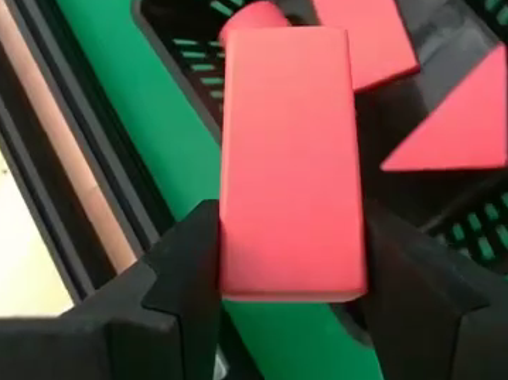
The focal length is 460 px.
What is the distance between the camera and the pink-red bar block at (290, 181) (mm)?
96 millimetres

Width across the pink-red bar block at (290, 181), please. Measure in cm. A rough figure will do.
3 centimetres

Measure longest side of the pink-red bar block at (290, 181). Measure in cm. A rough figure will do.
6 centimetres

